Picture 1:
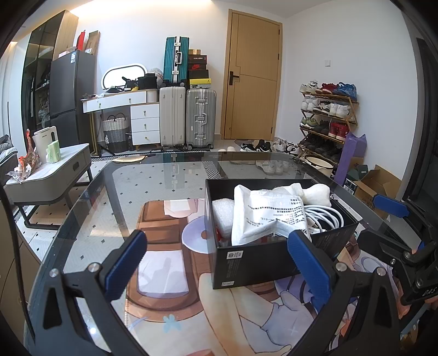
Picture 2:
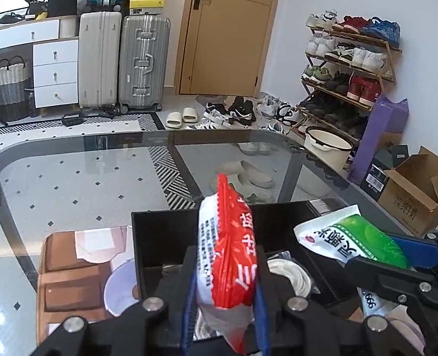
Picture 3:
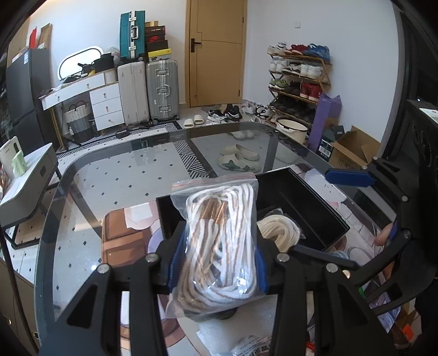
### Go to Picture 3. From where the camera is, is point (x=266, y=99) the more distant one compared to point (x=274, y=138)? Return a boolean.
true

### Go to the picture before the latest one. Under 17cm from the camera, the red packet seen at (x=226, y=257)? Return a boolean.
true

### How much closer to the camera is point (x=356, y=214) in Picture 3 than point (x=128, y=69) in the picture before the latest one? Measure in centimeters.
143.1

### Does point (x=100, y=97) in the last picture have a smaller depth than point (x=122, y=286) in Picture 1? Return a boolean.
false

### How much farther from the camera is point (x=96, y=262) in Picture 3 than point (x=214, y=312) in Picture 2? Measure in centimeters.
7.3

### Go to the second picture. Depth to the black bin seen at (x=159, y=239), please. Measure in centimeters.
21.9

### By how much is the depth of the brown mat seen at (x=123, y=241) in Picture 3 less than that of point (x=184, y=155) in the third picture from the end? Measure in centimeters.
35.4

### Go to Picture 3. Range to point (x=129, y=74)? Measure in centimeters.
127.2

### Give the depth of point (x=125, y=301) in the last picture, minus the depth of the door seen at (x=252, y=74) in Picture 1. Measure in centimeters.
-197.1

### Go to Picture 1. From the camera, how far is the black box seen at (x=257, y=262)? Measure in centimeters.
13.9

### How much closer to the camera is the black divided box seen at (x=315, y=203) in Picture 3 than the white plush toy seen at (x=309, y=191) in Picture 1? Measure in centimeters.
3.4

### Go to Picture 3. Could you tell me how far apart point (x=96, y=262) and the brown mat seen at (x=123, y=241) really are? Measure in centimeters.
5.6

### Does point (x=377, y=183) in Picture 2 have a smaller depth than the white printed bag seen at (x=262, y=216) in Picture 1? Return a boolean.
false

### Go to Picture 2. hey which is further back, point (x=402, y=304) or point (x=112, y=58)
point (x=112, y=58)

